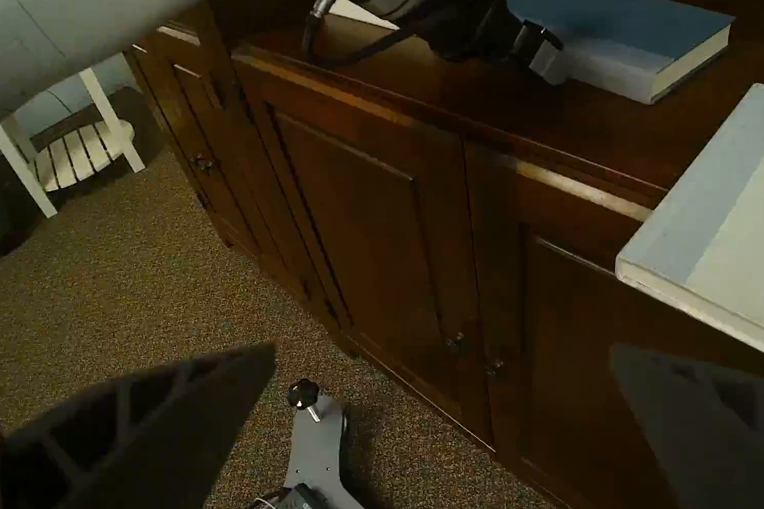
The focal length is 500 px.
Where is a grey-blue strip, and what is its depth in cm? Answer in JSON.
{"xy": [688, 217], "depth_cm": 28.4}
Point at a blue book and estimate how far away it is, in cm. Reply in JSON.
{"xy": [629, 45], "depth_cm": 43.7}
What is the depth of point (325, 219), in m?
0.758
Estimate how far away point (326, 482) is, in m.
0.867
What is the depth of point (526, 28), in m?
0.380
